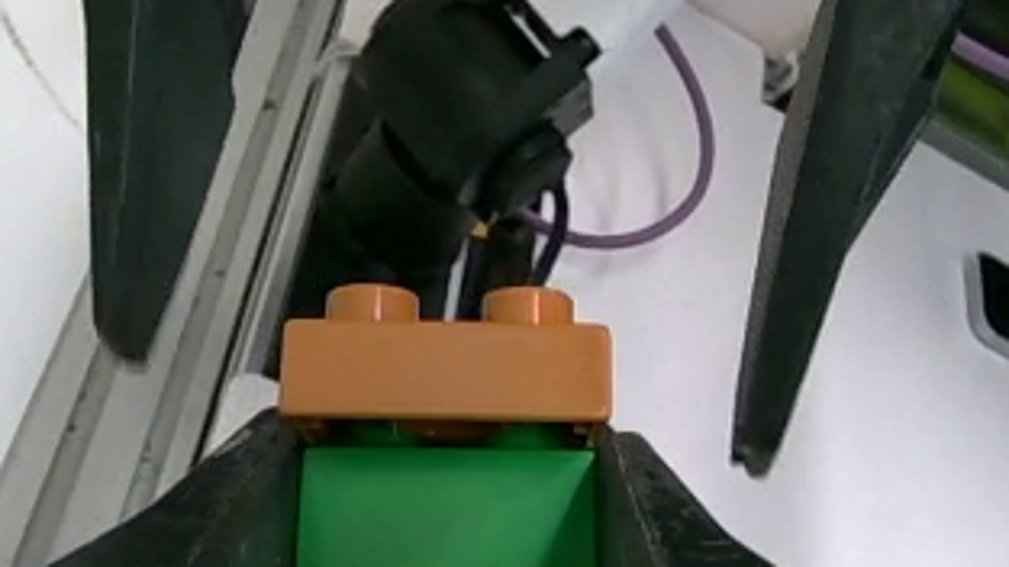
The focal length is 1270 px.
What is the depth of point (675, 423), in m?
0.621
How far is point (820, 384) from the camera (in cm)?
69.8
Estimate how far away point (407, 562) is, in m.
0.126
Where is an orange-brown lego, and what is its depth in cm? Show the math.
Position in the image: (375, 362)
Endpoints: (285, 352), (611, 358)
Apparent span = √((611 - 285)² + (358 - 352)²) = 326 px
Real span ≈ 3.2 cm
Depth = focal length · real span / apparent span = 1270 · 3.2 / 326 = 12.5 cm
